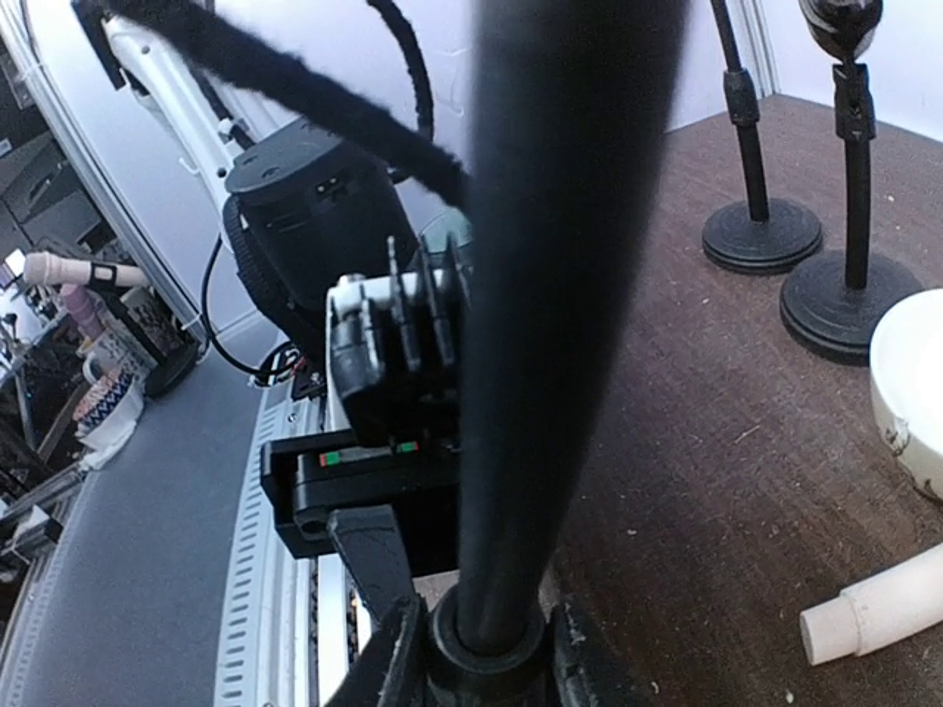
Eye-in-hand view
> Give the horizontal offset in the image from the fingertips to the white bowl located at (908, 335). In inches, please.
8.7 inches to the right
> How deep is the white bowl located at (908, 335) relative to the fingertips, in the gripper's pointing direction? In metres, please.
about 0.117 metres
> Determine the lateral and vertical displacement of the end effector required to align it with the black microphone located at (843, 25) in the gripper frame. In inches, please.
6.6 inches to the right; 6.4 inches up
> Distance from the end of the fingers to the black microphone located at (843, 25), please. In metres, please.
about 0.274 metres
